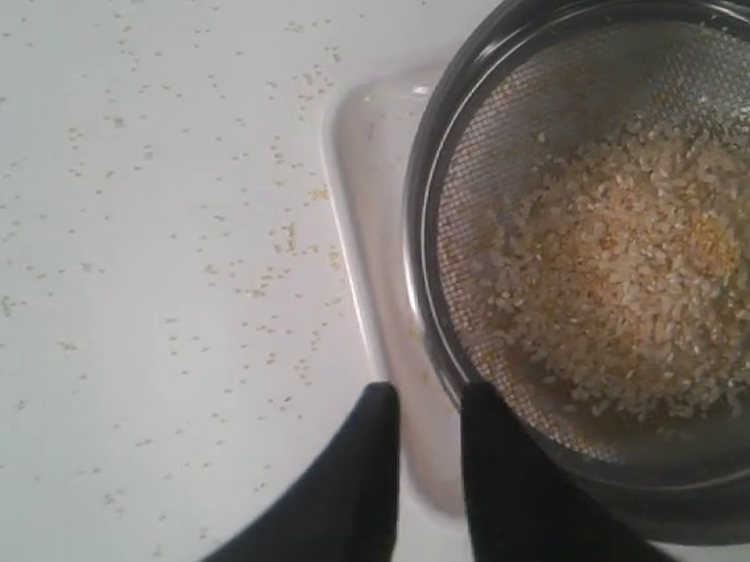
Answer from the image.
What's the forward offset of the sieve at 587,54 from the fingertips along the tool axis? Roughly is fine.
0.18 metres.
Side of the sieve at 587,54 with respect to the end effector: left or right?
Right.
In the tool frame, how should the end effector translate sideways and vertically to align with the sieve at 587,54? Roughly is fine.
Right by 0.07 metres, up by 0.06 metres.
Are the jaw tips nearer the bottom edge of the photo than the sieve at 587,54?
Yes.
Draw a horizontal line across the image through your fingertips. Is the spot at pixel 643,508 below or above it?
Below.
